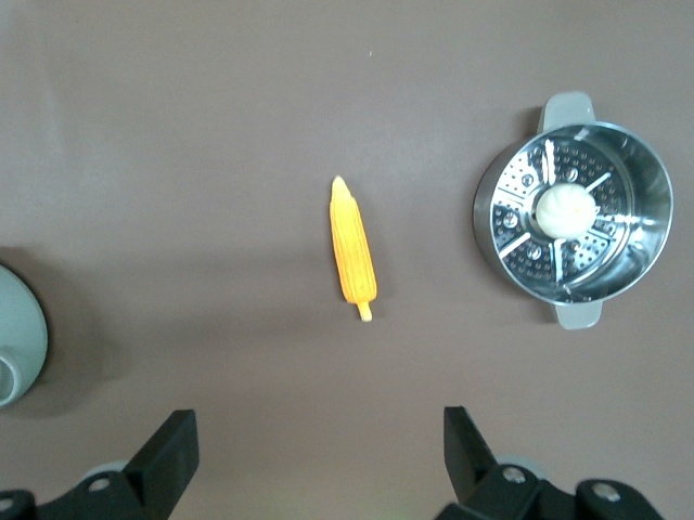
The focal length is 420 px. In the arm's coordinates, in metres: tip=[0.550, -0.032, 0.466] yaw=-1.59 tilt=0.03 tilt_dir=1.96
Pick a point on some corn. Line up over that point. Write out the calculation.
Corn: at (352, 257)
Spot straight below the gripper: (346, 266)
Gap right in the picture: about 0.010 m
Gap up in the picture: about 0.013 m
Picture right, in the arm's axes = (cos(yaw), sin(yaw)) = (cos(-1.59), sin(-1.59)) = (-0.019, -1.000)
Picture up, in the arm's axes = (-sin(yaw), cos(yaw)) = (1.000, -0.019)
Move = gap right * picture right + gap up * picture up = 0.010 * (-0.019, -1.000) + 0.013 * (1.000, -0.019) = (0.013, -0.010) m
Goal = tip + move = (0.550, -0.032) + (0.013, -0.010) = (0.563, -0.042) m
Distance to move = sqrt(0.013^2 + (-0.010)^2) = 0.016 m
Lined up before the move (within 0.02 m)? 0.016 < 0.02, so yes
